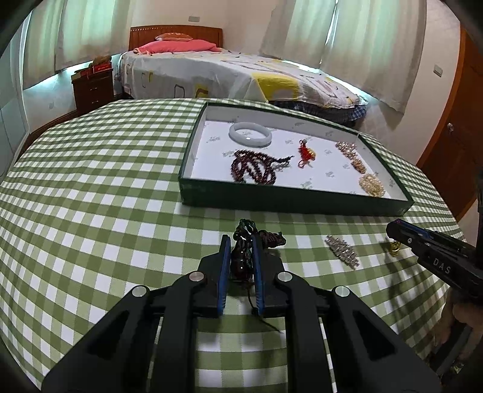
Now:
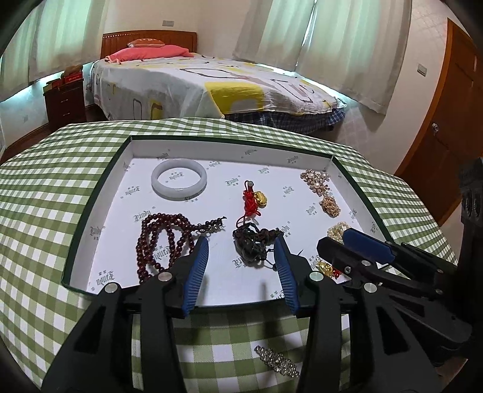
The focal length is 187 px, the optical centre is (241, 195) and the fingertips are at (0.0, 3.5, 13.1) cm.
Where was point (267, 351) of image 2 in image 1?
[334, 240]
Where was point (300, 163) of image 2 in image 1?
[334, 136]
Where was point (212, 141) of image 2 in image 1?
[272, 113]
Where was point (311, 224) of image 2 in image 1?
[347, 174]
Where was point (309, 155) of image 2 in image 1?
[342, 131]
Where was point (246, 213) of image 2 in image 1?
[303, 159]
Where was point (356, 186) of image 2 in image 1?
[377, 154]
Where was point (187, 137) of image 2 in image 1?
[253, 107]
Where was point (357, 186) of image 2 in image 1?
[378, 155]
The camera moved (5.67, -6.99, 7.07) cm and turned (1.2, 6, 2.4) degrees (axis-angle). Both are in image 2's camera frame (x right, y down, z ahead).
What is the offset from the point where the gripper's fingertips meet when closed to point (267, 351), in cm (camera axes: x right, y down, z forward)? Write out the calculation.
In image 1: (334, 240)
Lens distortion: too large to triangulate
Estimated depth ≈ 10.1 cm
Right of the camera ≈ 1.9 cm
Down from the camera ≈ 11.5 cm
From the fingertips = (right, down, depth) - fingertips = (1.9, 11.5, 10.1) - (0.0, 3.5, 13.1) = (1.9, 8.0, -3.0) cm
Would the fingertips close on that exact spot? no
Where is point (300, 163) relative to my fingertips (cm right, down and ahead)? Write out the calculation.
In image 1: (334, 136)
Lens distortion: too large to triangulate
Estimated depth ≈ 29.3 cm
Right of the camera ≈ 9.6 cm
Down from the camera ≈ -5.3 cm
From the fingertips = (right, down, depth) - fingertips = (9.6, -5.3, 29.3) - (0.0, 3.5, 13.1) = (9.6, -8.8, 16.2) cm
Would the fingertips close on that exact spot? no
